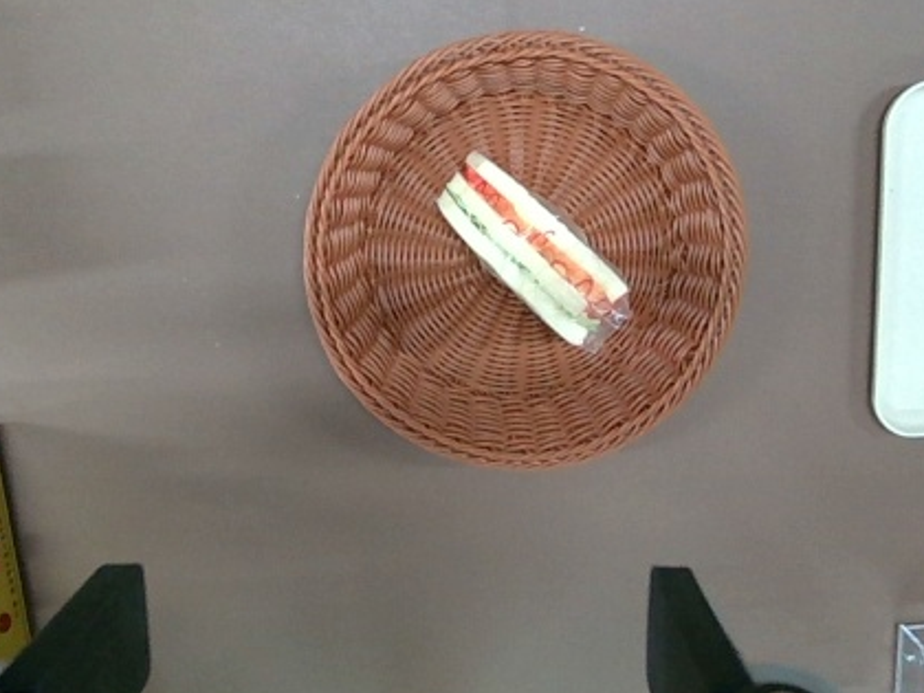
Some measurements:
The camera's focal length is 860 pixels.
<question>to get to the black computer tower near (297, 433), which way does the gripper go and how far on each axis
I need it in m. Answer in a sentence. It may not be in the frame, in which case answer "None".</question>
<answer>None</answer>
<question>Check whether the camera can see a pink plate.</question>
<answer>No</answer>
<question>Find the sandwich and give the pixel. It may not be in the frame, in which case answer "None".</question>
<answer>(535, 251)</answer>
